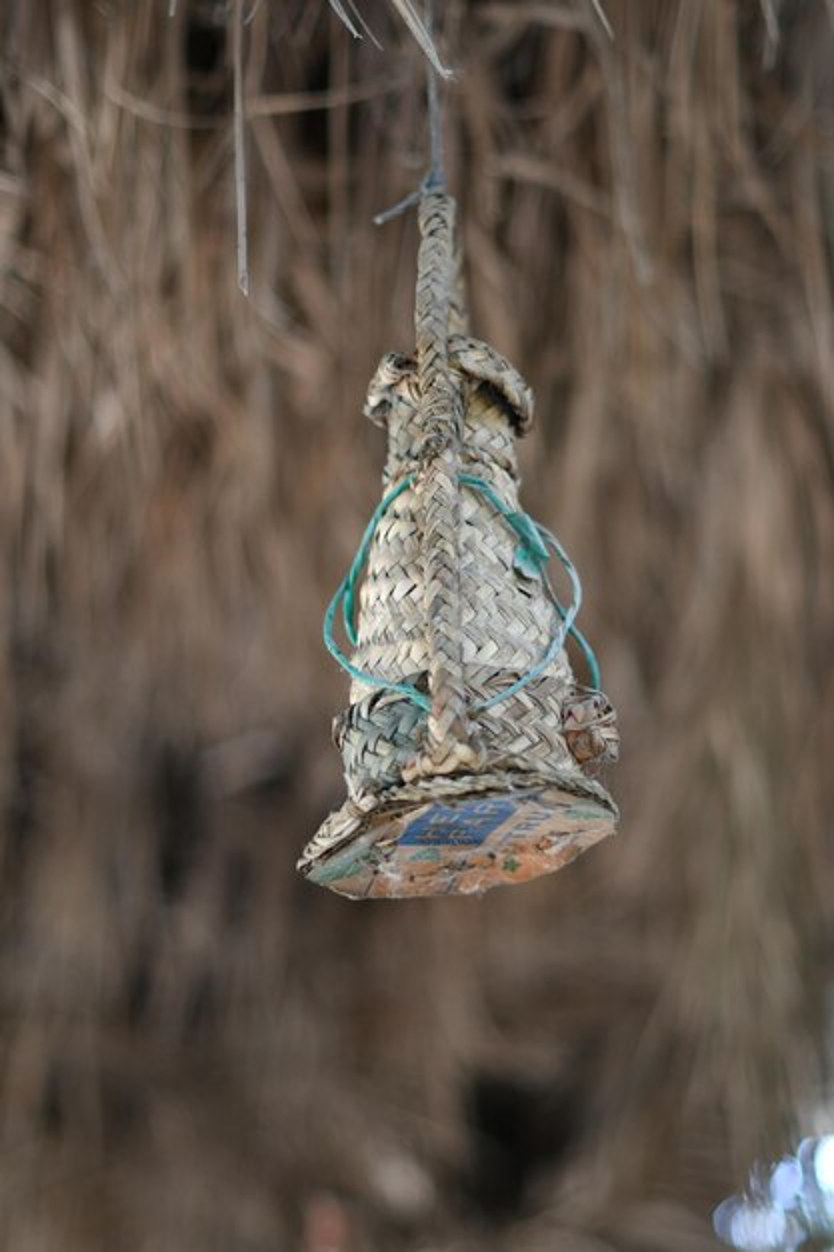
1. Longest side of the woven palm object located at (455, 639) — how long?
29.5 cm.
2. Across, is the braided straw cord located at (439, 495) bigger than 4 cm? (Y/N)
N.
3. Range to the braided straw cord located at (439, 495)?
93.5 cm.
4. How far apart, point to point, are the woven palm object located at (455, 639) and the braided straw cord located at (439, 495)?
6.5 cm.
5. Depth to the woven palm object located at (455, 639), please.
90.9 cm.
